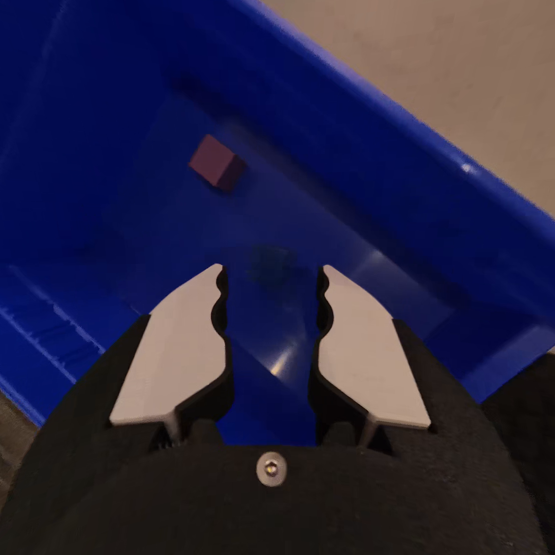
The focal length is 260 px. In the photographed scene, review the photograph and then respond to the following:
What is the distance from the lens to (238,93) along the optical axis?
163mm

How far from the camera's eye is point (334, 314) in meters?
0.094

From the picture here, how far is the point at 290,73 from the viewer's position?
10.4 centimetres

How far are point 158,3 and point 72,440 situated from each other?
0.607ft

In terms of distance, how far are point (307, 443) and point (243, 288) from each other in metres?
0.135

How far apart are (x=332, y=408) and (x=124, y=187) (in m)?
0.236

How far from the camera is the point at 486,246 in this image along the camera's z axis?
0.109 meters

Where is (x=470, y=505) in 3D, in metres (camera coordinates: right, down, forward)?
(0.036, 0.042, 0.048)

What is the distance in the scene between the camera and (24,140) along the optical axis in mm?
151

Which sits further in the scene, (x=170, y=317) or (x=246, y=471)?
(x=170, y=317)

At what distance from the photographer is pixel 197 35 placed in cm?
13.3

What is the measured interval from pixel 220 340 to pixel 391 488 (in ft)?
0.180

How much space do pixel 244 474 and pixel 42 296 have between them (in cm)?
21.7

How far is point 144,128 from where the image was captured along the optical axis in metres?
0.206

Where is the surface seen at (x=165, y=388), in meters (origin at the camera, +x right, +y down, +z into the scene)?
(-0.029, 0.029, 0.066)

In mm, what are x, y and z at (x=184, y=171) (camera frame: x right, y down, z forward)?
(-73, -83, 209)

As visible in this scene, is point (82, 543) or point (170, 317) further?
point (170, 317)

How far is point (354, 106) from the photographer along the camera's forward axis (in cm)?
9.4

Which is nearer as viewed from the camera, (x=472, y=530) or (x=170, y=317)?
(x=472, y=530)

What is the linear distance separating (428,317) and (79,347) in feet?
0.787

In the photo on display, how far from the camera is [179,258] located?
0.220m
